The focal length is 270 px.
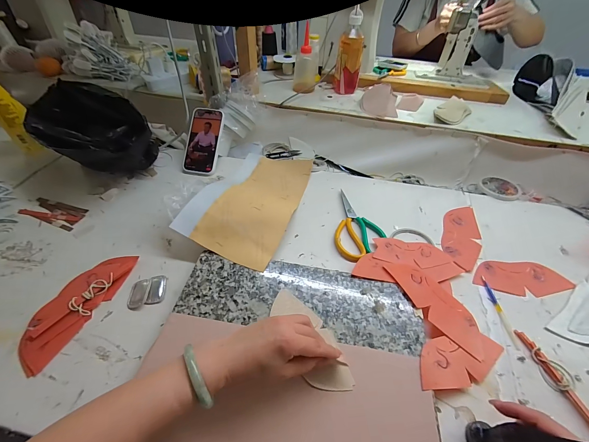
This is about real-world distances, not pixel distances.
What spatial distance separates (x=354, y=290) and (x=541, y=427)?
24.6 cm

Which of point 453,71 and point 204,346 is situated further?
point 453,71

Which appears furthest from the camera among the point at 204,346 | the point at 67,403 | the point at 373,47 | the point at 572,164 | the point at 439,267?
the point at 373,47

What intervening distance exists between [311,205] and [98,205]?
0.475 m

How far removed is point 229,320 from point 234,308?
1.9 cm

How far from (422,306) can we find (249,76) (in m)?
0.638

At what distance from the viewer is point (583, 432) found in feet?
1.106

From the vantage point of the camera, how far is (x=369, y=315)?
0.410 m

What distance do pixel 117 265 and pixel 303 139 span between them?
0.545m

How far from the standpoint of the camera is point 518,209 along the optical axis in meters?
0.615

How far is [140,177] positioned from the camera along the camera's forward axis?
66.3 centimetres

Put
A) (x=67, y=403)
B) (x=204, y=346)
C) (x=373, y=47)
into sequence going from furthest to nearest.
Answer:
(x=373, y=47), (x=67, y=403), (x=204, y=346)

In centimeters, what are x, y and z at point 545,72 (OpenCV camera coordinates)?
(72.5, -43.1, 77.2)

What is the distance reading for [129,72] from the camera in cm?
86.0

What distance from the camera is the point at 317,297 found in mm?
429

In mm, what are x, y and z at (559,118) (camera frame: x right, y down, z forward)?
(643, -249, 647)

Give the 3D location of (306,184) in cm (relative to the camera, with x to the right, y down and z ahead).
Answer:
(2.9, -9.0, 65.4)

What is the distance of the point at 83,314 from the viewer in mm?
420

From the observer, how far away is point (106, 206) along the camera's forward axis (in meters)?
0.591

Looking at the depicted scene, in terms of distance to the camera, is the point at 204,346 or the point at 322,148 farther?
the point at 322,148

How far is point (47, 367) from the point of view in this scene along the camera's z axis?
37.5 cm

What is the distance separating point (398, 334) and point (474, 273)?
0.713 feet

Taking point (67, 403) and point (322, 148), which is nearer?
point (67, 403)
